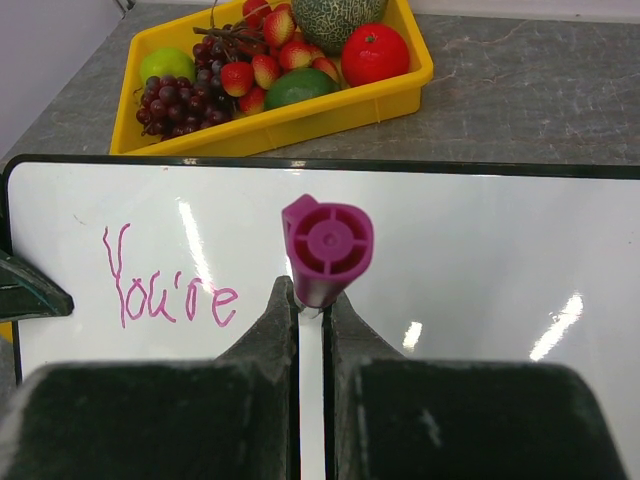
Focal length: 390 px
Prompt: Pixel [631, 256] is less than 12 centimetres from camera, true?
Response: no

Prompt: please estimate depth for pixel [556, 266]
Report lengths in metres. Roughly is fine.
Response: Roughly 0.17 metres.

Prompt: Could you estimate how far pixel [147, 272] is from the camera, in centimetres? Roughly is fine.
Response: It's about 25 centimetres away.

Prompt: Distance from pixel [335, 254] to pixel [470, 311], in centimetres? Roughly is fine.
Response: That's roughly 15 centimetres.

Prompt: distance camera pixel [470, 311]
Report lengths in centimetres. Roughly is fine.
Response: 19 centimetres, roughly.

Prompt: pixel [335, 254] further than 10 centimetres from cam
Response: no

